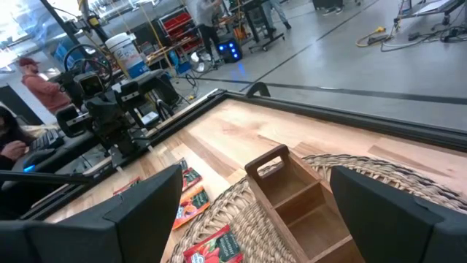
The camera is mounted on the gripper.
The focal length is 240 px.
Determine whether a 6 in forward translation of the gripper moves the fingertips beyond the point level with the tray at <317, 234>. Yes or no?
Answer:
Yes
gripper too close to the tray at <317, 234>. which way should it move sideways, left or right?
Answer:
left
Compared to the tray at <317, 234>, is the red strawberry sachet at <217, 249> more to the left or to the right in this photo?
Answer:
left
